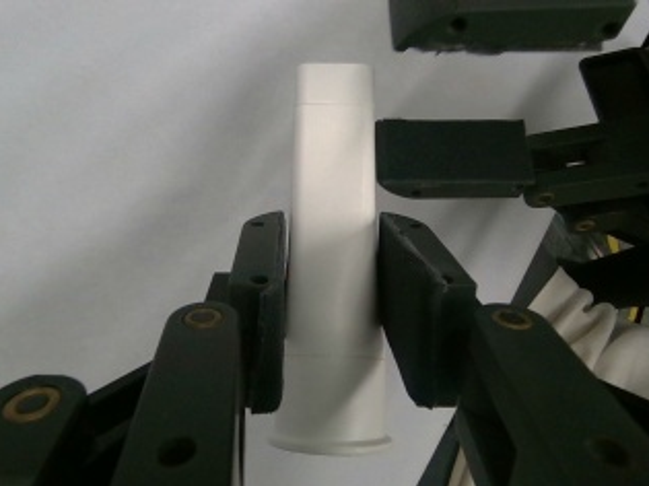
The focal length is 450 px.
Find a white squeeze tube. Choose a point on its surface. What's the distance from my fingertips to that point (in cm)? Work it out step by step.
Where the fingertips would meet: at (341, 273), depth ≈ 11.2 cm
White squeeze tube: at (332, 408), depth ≈ 9.4 cm
Ahead = object depth − fingertip depth = 9.4 − 11.2 = -1.8 cm
Right of the fingertips ≈ -0.4 cm
Down from the fingertips ≈ 2.8 cm
Total distance = √(ahead² + right² + down²) = √((-1.8)² + (-0.4)² + 2.8²) = 3.4 cm
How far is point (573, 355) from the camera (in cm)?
6.4
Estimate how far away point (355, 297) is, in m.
0.10
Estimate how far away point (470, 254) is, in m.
0.20
